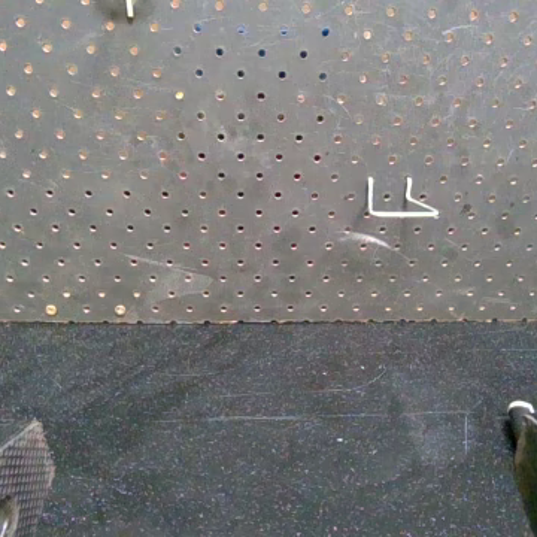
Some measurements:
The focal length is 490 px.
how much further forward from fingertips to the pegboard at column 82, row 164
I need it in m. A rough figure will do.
0.24 m
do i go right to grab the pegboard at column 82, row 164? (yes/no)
No
